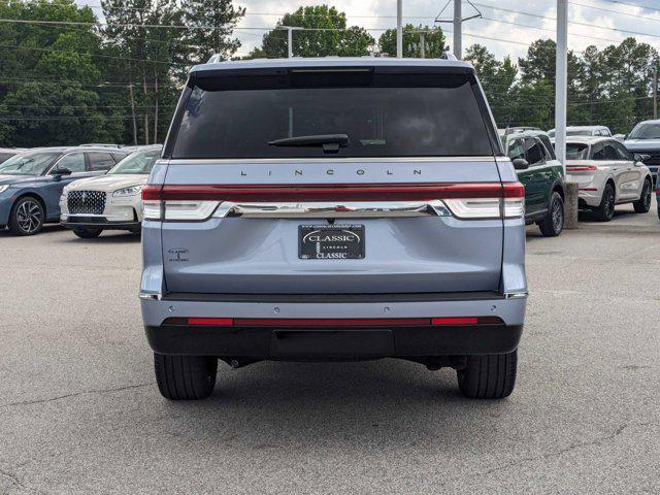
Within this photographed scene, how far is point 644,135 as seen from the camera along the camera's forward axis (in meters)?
27.3

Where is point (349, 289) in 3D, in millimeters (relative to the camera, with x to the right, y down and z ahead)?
(93, 203, 4758)

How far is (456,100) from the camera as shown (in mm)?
5031

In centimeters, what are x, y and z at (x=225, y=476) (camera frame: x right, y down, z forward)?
(-48, 105, 447)

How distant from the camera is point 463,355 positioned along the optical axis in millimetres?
5016

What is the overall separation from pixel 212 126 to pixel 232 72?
1.06ft

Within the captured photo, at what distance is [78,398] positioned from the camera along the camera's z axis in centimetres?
599

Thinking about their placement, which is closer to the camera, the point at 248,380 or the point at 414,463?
the point at 414,463

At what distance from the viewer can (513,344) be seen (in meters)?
4.89

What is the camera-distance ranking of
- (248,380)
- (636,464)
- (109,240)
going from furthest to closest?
1. (109,240)
2. (248,380)
3. (636,464)

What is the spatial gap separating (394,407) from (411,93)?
1848 millimetres

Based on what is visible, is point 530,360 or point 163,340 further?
point 530,360

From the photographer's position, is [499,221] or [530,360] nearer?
[499,221]

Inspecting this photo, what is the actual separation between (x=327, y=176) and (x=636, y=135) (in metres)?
24.5

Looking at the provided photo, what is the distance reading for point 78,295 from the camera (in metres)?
10.4

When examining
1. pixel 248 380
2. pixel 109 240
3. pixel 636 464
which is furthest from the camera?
pixel 109 240

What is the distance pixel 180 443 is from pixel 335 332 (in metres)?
1.03

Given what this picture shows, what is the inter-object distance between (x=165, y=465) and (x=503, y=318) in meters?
1.78

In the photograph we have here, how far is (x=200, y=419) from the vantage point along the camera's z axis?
5.47 metres

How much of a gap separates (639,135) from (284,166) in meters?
24.5

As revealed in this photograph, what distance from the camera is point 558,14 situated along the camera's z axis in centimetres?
2006

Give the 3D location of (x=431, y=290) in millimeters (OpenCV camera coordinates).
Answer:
(495, 208, 4766)

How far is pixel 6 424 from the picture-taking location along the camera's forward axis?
17.7ft
